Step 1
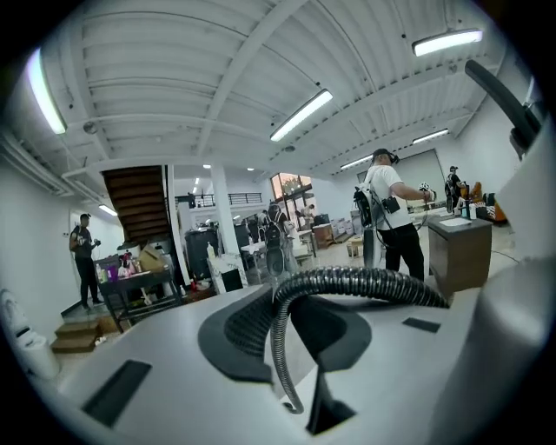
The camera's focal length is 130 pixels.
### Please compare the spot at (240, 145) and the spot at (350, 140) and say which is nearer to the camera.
the spot at (240, 145)

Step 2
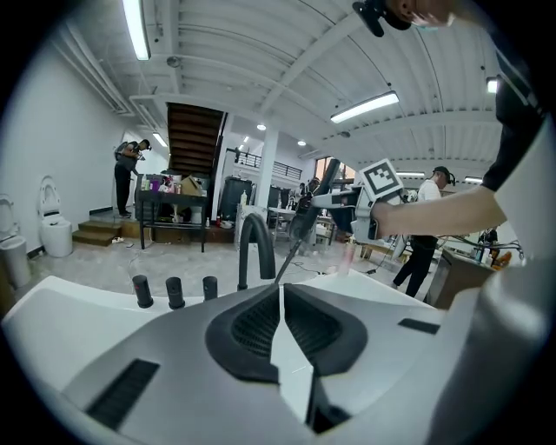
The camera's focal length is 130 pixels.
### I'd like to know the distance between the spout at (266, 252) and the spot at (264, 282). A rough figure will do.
139 cm

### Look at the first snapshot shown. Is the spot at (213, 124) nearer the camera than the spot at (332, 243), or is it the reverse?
the spot at (213, 124)

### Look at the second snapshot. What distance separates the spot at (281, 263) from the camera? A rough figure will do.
195 cm

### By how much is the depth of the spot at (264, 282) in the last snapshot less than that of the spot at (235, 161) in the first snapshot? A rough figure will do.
123 cm

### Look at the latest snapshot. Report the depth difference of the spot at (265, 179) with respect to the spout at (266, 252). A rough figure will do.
232 cm

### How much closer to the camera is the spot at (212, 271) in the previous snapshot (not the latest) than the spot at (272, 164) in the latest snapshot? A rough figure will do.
81 cm

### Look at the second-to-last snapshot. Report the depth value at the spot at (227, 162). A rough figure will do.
252 cm

